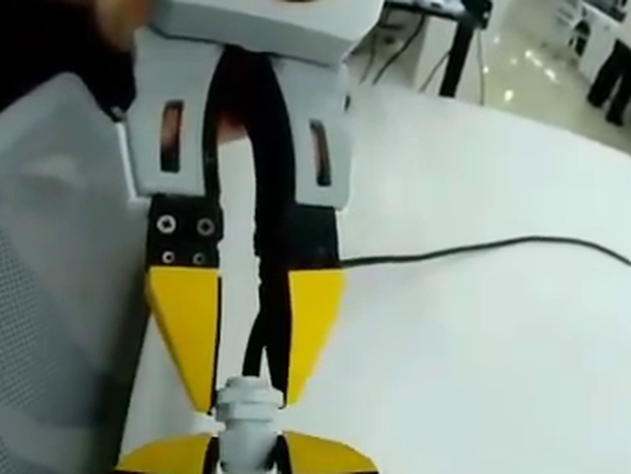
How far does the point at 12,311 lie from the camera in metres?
0.191

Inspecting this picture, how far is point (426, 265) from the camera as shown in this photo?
35.2 centimetres

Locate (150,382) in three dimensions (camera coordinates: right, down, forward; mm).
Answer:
(-112, 103, 244)

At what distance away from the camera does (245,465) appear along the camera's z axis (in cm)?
10.3

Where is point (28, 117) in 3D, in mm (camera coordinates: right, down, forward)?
(-189, -85, 204)

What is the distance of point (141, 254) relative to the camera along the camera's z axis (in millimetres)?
306

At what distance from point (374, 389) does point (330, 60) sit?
224mm

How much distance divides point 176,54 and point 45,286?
195 mm

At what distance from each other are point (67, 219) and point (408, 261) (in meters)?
0.286

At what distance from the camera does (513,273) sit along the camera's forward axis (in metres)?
0.365

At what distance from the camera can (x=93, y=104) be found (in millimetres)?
257

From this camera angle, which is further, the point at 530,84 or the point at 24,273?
the point at 530,84

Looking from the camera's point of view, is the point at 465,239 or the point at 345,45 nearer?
the point at 345,45

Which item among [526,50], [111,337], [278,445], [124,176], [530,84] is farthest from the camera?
[526,50]

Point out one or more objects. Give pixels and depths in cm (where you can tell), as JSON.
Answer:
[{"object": "black cable", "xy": [261, 315]}, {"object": "gland", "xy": [248, 430], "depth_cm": 10.9}]

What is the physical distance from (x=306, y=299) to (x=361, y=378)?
0.174m

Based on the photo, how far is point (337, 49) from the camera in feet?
0.438

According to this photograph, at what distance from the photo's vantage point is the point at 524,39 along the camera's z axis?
3.539 metres
